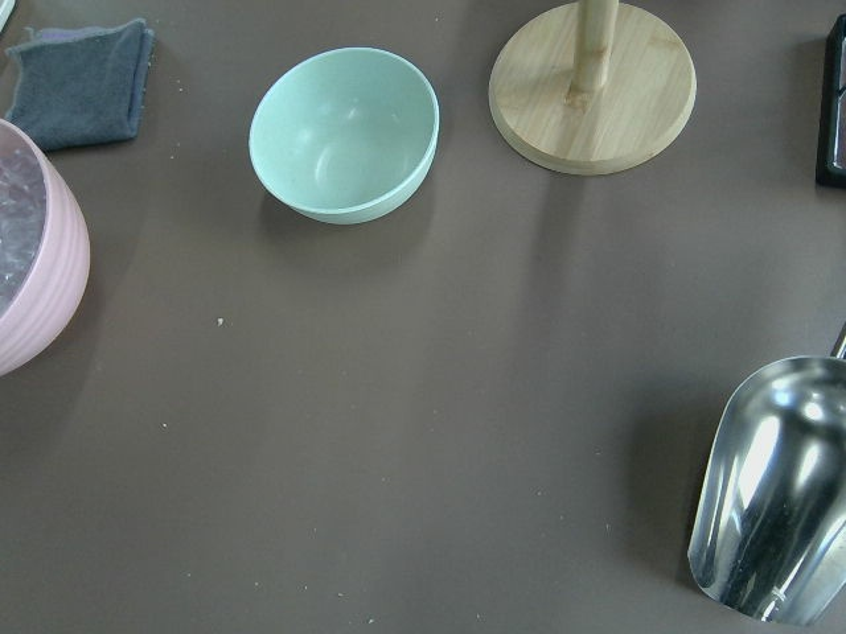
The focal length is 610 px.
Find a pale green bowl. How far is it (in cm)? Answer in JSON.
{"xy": [345, 126], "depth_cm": 46.8}
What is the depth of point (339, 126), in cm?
46.7
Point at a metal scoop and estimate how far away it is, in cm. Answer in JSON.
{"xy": [768, 540], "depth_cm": 33.3}
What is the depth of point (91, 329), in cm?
46.3
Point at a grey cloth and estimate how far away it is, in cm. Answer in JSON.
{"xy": [83, 75], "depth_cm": 53.7}
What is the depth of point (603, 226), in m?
0.426
